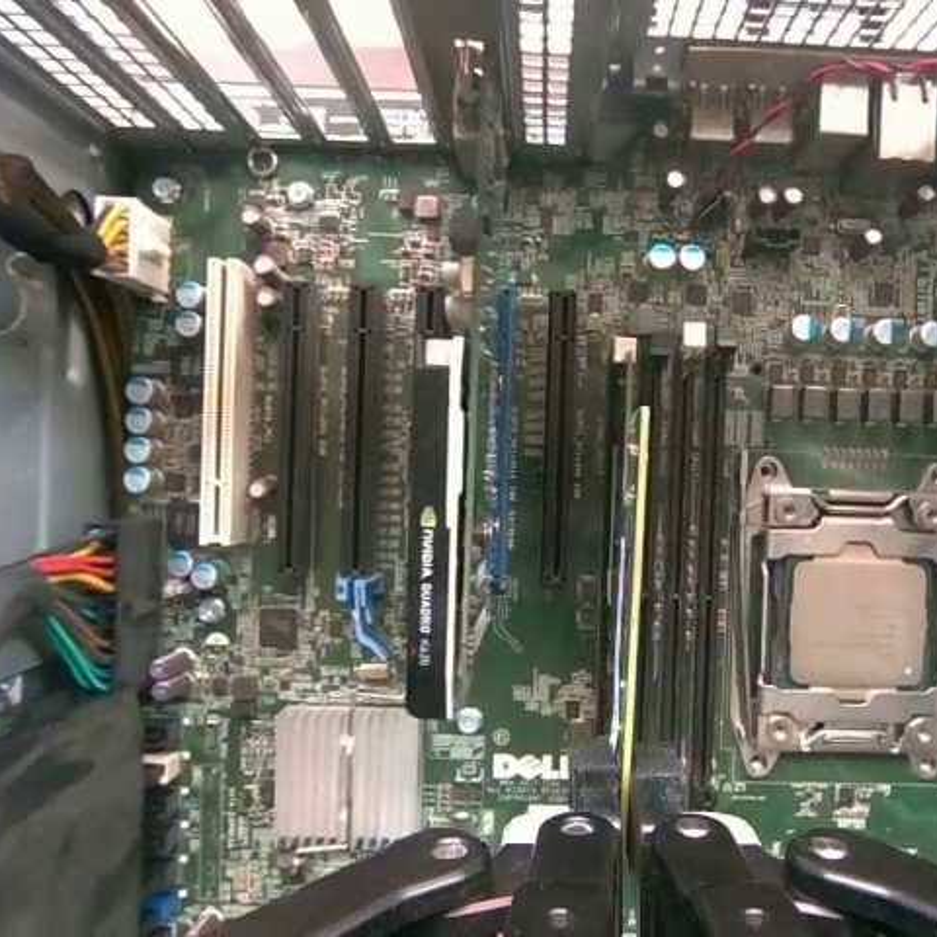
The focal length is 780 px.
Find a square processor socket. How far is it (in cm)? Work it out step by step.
Location: (857, 629)
Opposite edges: (857, 547), (857, 688)
Apparent size = 688 - 547 = 141 px
Actual size ≈ 4.4 cm
Depth = focal length · actual size / apparent size = 780 · 4.4 / 141 = 24.3 cm
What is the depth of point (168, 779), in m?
0.237
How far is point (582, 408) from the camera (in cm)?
24.6
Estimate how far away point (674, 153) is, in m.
0.245
